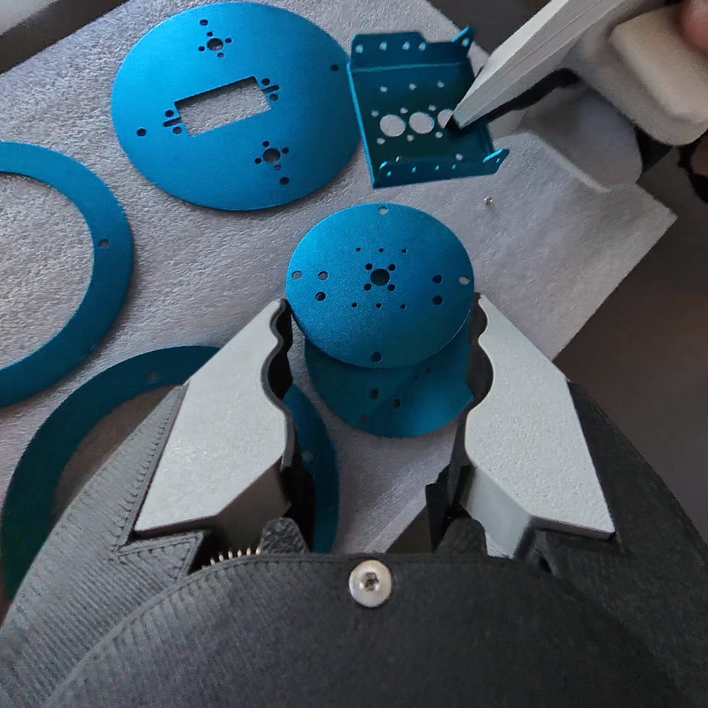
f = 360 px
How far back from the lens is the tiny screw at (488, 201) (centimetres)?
16.9 cm

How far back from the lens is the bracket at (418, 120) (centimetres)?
11.5 cm

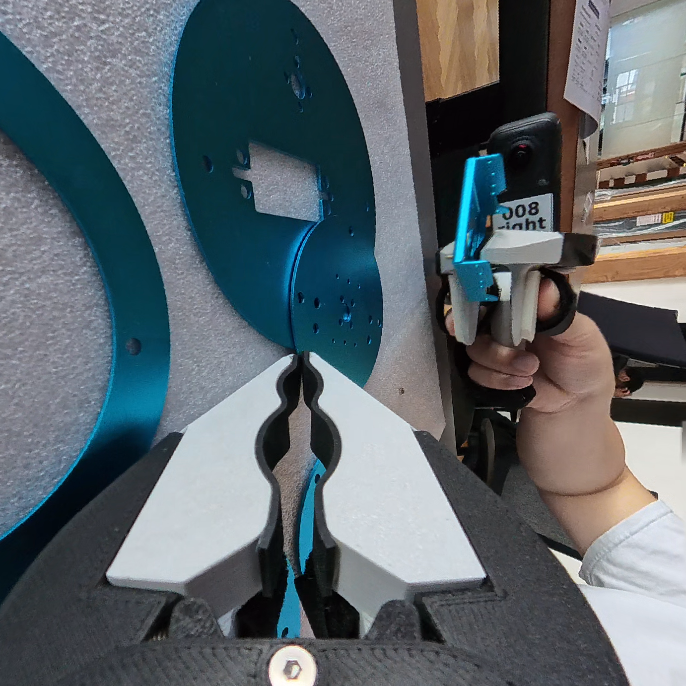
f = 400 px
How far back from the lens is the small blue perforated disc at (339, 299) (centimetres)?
18.0 cm

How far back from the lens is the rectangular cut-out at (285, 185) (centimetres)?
15.0 cm

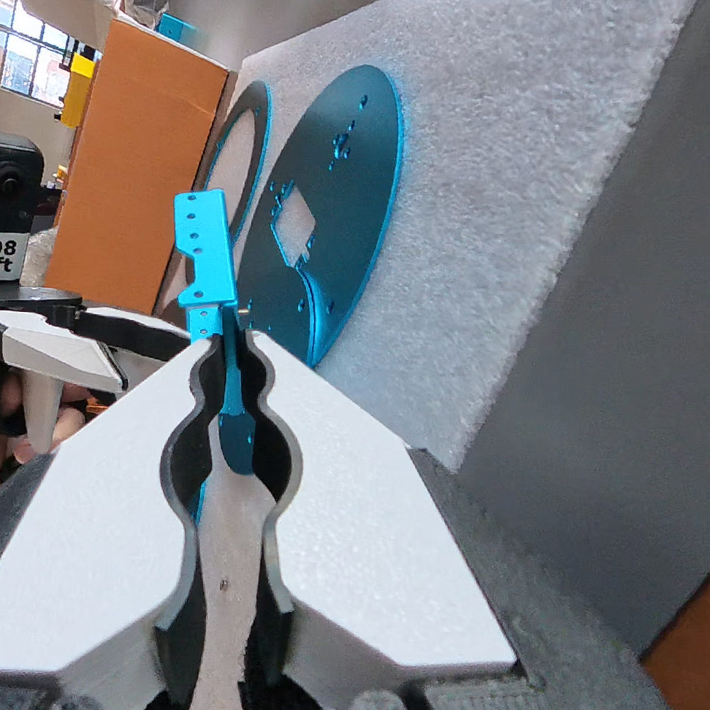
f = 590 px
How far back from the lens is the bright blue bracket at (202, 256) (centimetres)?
13.2 cm

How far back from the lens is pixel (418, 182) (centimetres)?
16.7 cm

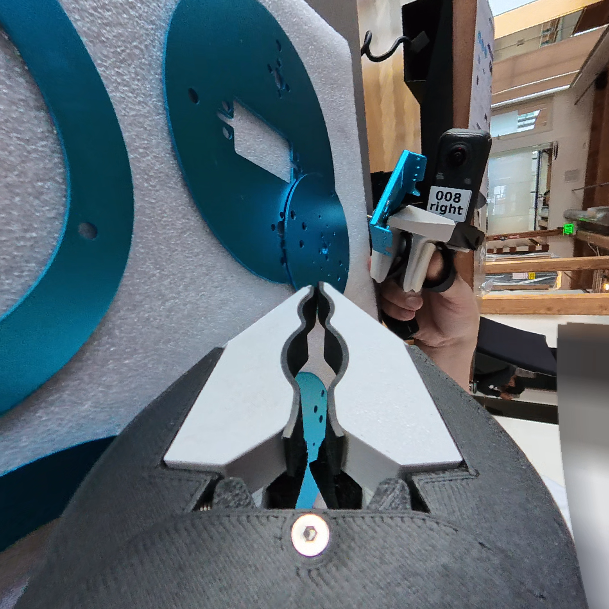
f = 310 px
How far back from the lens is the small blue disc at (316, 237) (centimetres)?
18.0 cm

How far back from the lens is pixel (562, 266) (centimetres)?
450.2 cm

